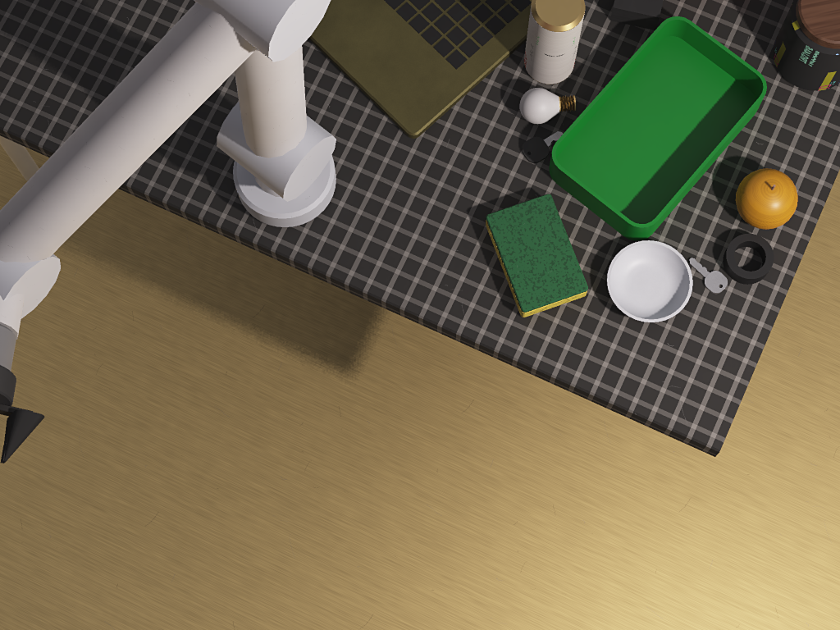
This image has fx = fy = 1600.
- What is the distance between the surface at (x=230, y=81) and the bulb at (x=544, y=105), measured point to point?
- It's about 0.3 meters.
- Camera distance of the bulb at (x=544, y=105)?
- 1.6 meters or so.
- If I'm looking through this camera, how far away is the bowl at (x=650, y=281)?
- 1.6 meters, roughly.
